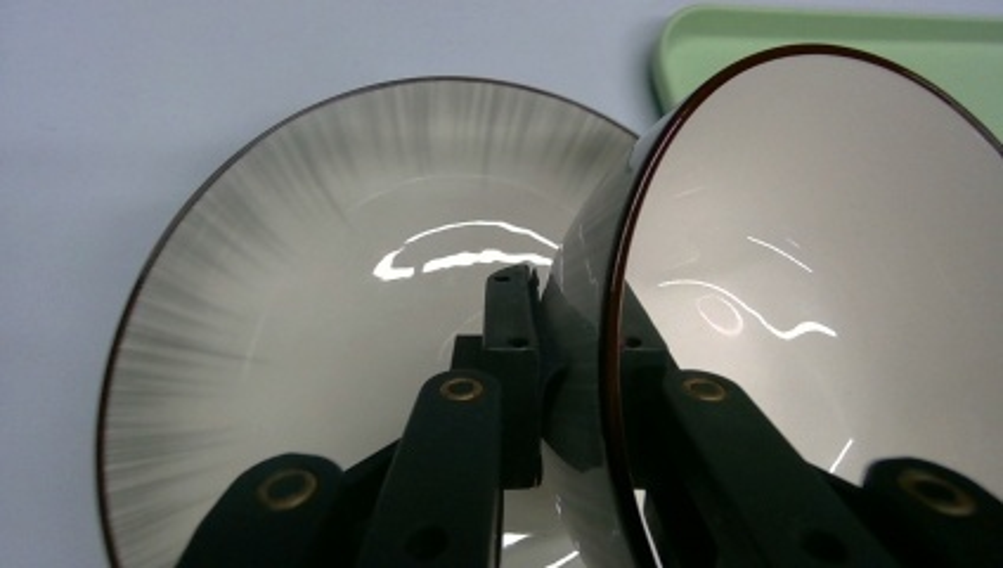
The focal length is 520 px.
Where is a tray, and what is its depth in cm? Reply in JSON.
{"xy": [945, 46], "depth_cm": 29.0}
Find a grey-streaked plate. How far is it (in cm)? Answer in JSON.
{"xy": [415, 185], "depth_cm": 16.1}
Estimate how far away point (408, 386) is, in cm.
15.1
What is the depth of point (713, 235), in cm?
13.0
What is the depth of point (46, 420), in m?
0.125
